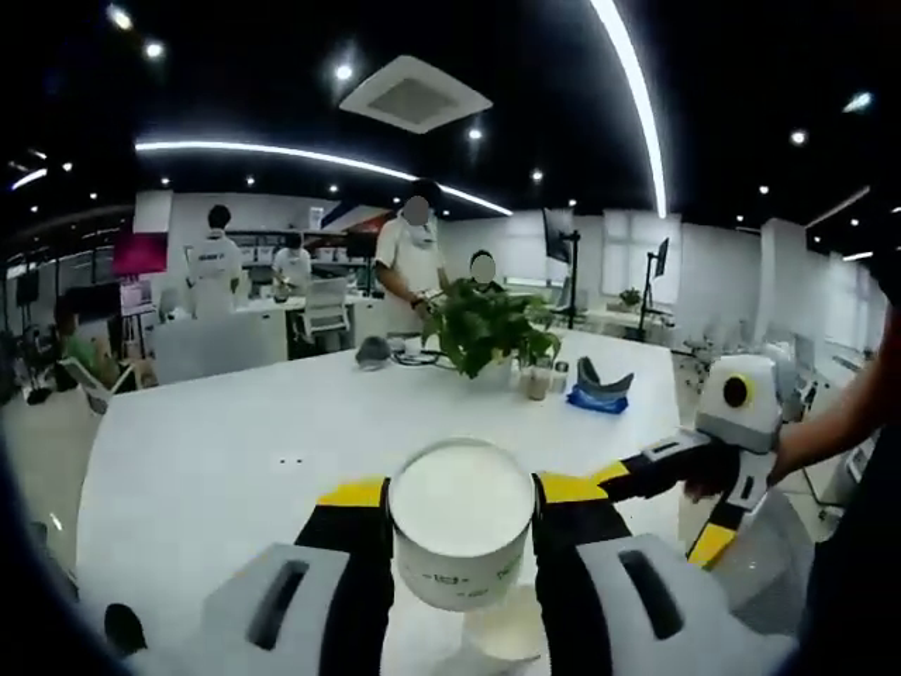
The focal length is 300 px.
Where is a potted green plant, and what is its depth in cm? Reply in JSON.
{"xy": [486, 327], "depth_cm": 75.1}
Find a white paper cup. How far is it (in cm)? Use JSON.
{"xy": [461, 517], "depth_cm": 8.4}
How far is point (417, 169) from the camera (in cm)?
431.9
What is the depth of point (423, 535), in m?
0.079
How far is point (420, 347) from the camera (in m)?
1.297
